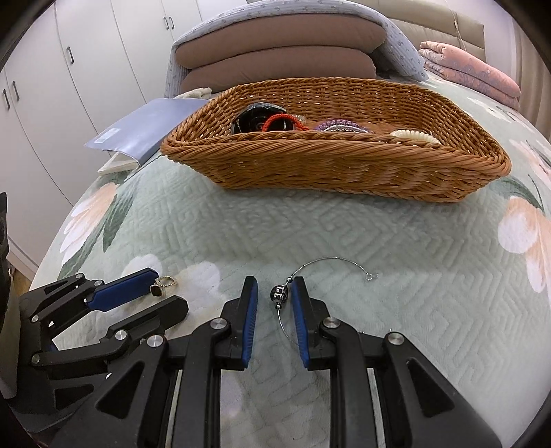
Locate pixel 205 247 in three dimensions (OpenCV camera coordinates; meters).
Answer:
(-0.052, 0.014, 0.155)

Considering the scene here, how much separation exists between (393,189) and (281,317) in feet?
0.396

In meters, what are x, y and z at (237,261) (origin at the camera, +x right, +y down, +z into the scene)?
(-0.025, 0.022, 0.142)

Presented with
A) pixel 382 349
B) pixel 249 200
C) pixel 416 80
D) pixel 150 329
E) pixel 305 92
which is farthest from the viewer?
pixel 416 80

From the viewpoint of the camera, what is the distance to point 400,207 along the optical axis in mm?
145

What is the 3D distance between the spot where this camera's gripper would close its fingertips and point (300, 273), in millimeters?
18

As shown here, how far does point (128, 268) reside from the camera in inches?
6.07

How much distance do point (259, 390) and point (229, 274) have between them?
0.076m

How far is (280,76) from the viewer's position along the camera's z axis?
483mm

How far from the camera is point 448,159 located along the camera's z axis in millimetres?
87

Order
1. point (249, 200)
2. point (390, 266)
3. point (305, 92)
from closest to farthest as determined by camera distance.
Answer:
point (390, 266)
point (249, 200)
point (305, 92)

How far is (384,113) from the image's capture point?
216mm

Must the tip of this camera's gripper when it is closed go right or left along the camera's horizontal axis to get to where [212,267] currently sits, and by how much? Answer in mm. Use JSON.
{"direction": "left", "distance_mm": 45}

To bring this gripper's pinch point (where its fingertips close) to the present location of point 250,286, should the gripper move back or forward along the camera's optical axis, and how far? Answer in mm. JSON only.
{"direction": "back", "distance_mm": 20}

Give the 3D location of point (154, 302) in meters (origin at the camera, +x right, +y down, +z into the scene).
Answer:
(-0.087, 0.053, 0.129)

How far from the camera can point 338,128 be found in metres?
0.172

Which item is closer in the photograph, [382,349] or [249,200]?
[382,349]

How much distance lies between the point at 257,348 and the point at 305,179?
0.394 ft

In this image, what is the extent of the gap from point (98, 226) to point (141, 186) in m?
0.083

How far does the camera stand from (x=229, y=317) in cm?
8.5

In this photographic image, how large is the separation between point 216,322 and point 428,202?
17.7cm

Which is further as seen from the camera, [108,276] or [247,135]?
[108,276]

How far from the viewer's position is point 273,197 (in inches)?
6.84

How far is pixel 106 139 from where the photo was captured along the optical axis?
0.959 feet

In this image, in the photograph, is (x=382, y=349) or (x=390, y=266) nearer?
(x=382, y=349)

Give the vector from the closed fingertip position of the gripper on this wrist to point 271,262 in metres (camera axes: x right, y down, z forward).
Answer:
(-0.003, -0.015, 0.007)

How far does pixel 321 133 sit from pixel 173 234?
143mm
